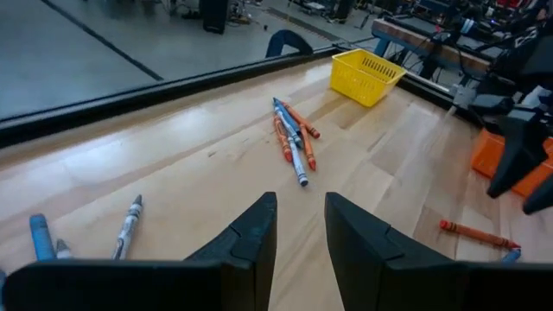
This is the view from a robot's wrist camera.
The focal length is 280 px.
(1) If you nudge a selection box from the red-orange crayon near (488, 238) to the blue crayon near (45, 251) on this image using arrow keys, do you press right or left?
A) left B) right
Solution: A
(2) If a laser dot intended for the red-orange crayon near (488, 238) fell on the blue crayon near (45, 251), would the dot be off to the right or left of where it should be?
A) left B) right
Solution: A
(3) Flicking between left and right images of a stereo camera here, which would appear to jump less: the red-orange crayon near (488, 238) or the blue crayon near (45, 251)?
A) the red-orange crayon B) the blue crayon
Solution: A
